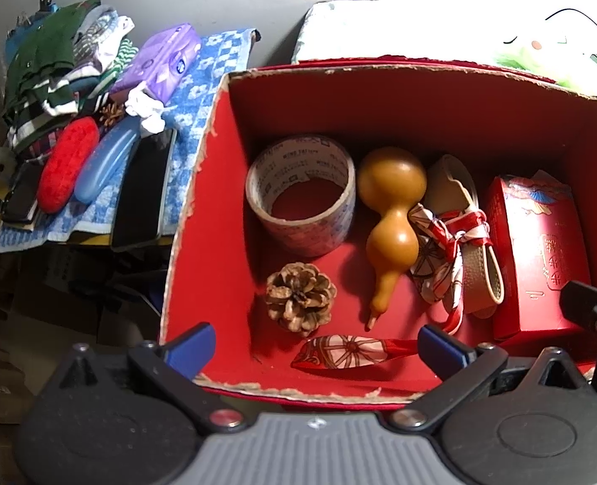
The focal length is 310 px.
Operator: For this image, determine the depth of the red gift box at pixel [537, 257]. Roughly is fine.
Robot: From where the picture was taken, the red gift box at pixel [537, 257] is about 18 cm away.
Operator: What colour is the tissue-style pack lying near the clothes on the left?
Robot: It is purple.
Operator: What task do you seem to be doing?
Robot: Picking or placing items in a box
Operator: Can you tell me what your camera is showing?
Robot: My gripper is over an open red cardboard box holding a roll of tape, a pine cone, a gourd, a patterned ribbon and a smaller red box, with clothes and other items on a blue cloth to the left.
